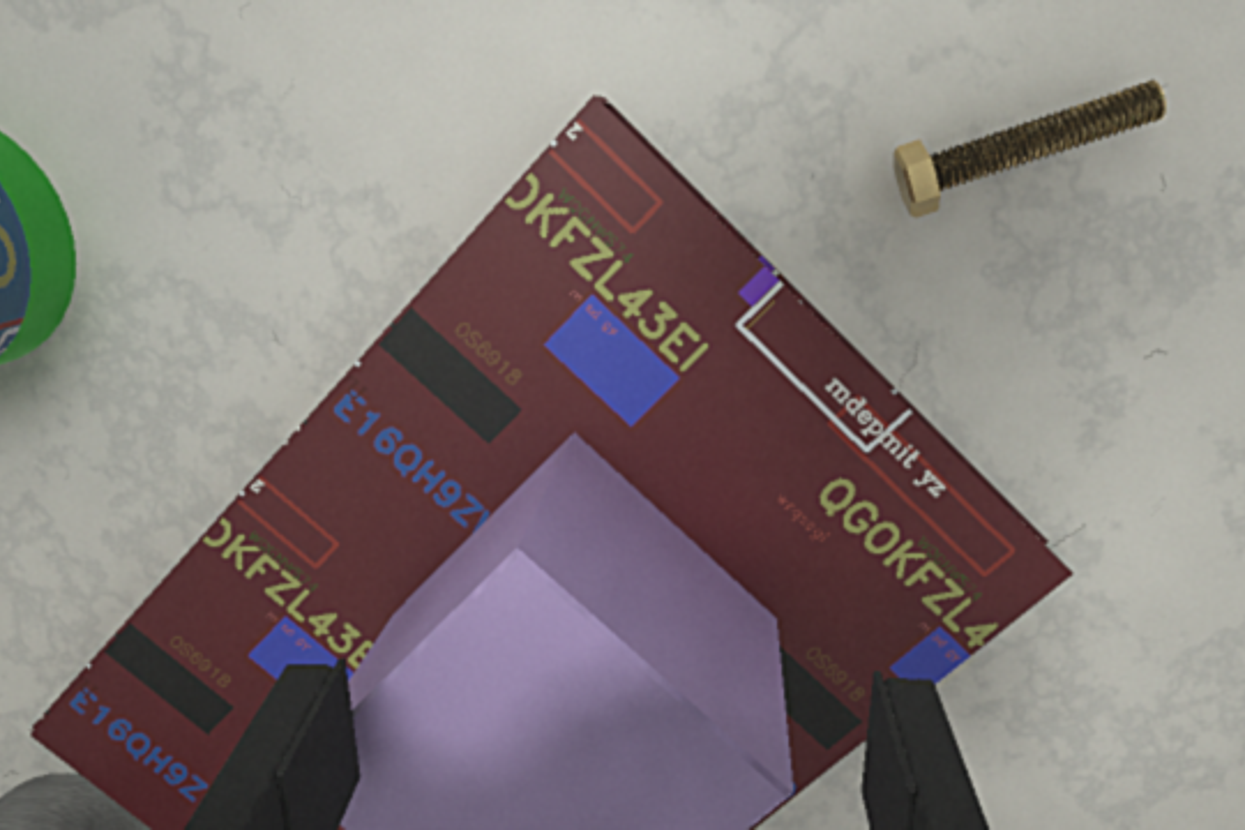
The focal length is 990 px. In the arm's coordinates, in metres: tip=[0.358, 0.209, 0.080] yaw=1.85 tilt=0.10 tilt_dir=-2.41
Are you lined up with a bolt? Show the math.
Bolt: at (1022, 144)
Spot straight below the gripper: (609, 721)
Offset right in the picture ≈ 0.071 m
Offset up in the picture ≈ 0.086 m
Picture right, in the arm's axes = (cos(yaw), sin(yaw)) = (cos(1.85), sin(1.85)) = (-0.276, 0.961)
Picture up, in the arm's axes = (-sin(yaw), cos(yaw)) = (-0.961, -0.276)
Move = offset right × picture right + offset up × picture up = 0.071 × (-0.276, 0.961) + 0.086 × (-0.961, -0.276) = (-0.102, 0.044) m
Target = tip + move = (0.358, 0.209) + (-0.102, 0.044) = (0.256, 0.253) m
Length of the move = √((-0.102)² + 0.044²) = 0.111 m
Lined up (within 0.02 m)? 0.111 ≥ 0.02, so no
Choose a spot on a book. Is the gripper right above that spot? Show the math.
Book: at (644, 383)
Spot straight below the gripper: (609, 721)
Offset right in the picture ≈ 0.001 m
Offset up in the picture ≈ 0.038 m
Picture right, in the arm's axes = (cos(yaw), sin(yaw)) = (cos(1.85), sin(1.85)) = (-0.276, 0.961)
Picture up, in the arm's axes = (-sin(yaw), cos(yaw)) = (-0.961, -0.276)
Move = offset right × picture right + offset up × picture up = 0.001 × (-0.276, 0.961) + 0.038 × (-0.961, -0.276) = (-0.037, -0.010) m
Target = tip + move = (0.358, 0.209) + (-0.037, -0.010) = (0.321, 0.199) m
Length of the move = √((-0.037)² + (-0.010)²) = 0.038 m
Lined up (within 0.02 m)? 0.038 ≥ 0.02, so no
